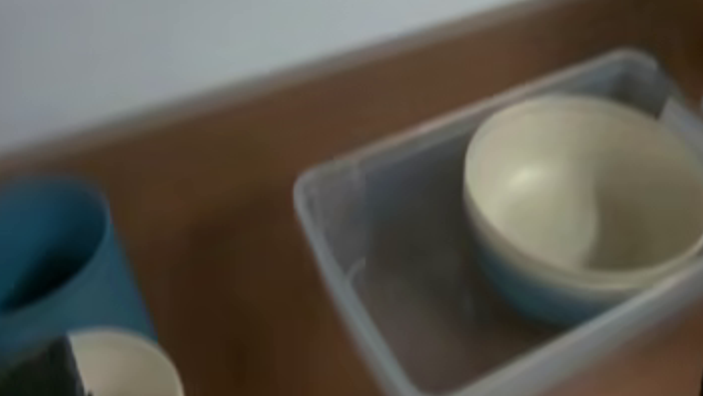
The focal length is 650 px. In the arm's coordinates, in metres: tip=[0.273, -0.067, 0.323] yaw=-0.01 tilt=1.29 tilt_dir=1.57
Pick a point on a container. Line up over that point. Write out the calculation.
Container: at (462, 359)
Where the gripper would land: below the picture
Error right in the picture ~ 0.039 m
Error up in the picture ~ 0.186 m
Picture right, in the arm's axes = (cos(yaw), sin(yaw)) = (cos(-0.01), sin(-0.01)) = (1.000, -0.010)
Picture up, in the arm's axes = (-sin(yaw), cos(yaw)) = (0.010, 1.000)
Move = error right * picture right + error up * picture up = 0.039 * (1.000, -0.010) + 0.186 * (0.010, 1.000) = (0.041, 0.186) m
New position = tip + move = (0.273, -0.067) + (0.041, 0.186) = (0.314, 0.119) m
Distance to move = sqrt(0.041**2 + 0.186**2) = 0.190 m
Lined up already (within 0.02 m)? 0.190 >= 0.02, so no
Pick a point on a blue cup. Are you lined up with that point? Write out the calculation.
Blue cup: at (22, 277)
Where the gripper would land: below the picture
Error right in the picture ~ -0.217 m
Error up in the picture ~ 0.169 m
Picture right, in the arm's axes = (cos(yaw), sin(yaw)) = (cos(-0.01), sin(-0.01)) = (1.000, -0.010)
Picture up, in the arm's axes = (-sin(yaw), cos(yaw)) = (0.010, 1.000)
Move = error right * picture right + error up * picture up = -0.217 * (1.000, -0.010) + 0.169 * (0.010, 1.000) = (-0.215, 0.171) m
New position = tip + move = (0.273, -0.067) + (-0.215, 0.171) = (0.058, 0.104) m
Distance to move = sqrt((-0.215)**2 + 0.171**2) = 0.275 m
Lined up (within 0.02 m)? 0.275 >= 0.02, so no
